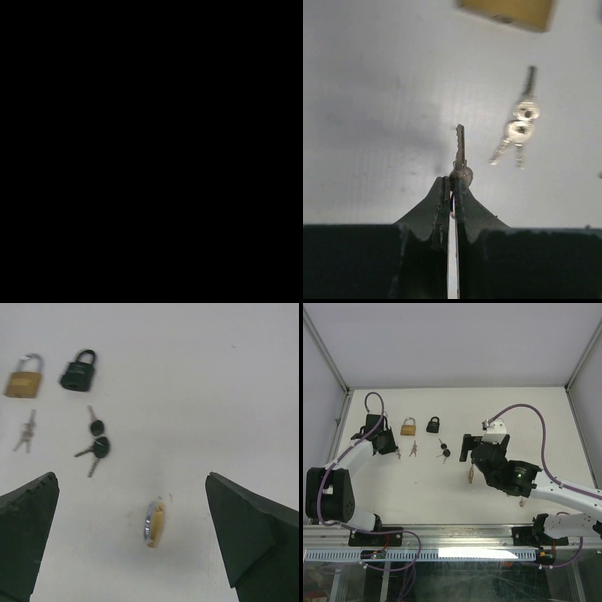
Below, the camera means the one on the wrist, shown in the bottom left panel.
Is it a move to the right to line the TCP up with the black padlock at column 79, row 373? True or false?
false
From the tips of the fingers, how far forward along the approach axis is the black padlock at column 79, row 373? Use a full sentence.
Depth-wise, along the approach, the black padlock at column 79, row 373 lies in front of the fingers by 309 mm.
